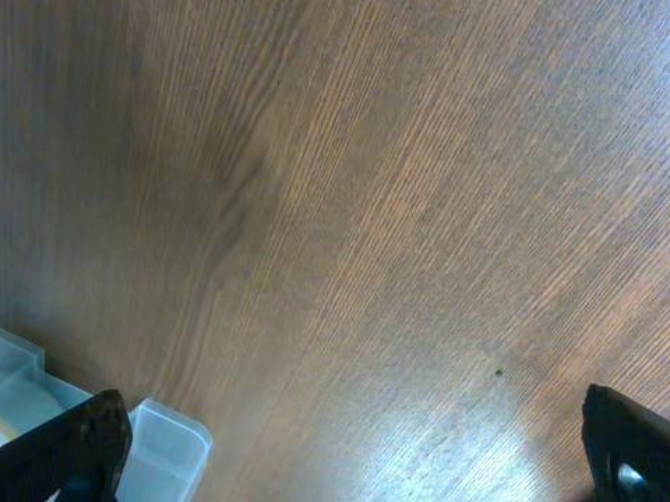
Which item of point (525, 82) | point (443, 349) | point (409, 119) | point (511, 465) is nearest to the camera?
point (525, 82)

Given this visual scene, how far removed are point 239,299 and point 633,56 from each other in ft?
0.886

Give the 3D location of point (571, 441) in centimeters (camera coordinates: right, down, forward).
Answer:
(16.0, 12.9, 30.1)

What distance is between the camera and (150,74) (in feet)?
0.894

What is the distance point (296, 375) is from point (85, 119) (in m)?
0.230

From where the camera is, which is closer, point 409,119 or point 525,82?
point 525,82

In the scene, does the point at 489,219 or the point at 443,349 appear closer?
the point at 489,219

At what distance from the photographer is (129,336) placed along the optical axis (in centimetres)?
37.5

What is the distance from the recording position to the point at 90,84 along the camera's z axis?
0.940 ft

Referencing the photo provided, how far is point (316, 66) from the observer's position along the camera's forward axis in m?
0.244

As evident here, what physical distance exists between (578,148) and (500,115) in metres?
0.043

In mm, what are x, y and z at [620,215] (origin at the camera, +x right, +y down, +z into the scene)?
(151, -19, 234)

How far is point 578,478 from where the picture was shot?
31.4 cm

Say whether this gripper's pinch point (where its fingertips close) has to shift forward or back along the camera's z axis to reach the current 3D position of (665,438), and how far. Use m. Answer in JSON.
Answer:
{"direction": "back", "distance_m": 0.026}

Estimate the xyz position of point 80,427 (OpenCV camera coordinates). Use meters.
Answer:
(-0.046, 0.032, 0.083)

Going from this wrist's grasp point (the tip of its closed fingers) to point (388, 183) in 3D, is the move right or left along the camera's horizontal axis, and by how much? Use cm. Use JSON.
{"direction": "right", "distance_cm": 2.9}

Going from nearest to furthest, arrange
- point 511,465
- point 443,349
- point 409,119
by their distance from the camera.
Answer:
1. point 409,119
2. point 443,349
3. point 511,465

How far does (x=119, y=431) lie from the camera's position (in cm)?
9.6

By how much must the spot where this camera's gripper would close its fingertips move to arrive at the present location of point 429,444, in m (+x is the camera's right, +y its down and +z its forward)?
(0.069, 0.110, 0.241)

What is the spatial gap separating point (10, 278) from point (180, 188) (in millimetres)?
202

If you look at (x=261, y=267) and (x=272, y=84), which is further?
(x=261, y=267)

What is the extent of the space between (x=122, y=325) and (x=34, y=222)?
4.06 inches

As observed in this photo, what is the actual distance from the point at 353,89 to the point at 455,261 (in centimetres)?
11.5

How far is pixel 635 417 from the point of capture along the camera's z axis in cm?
7.5

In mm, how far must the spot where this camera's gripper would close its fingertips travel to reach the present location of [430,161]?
183

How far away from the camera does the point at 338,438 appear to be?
0.359 m

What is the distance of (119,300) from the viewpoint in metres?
0.360
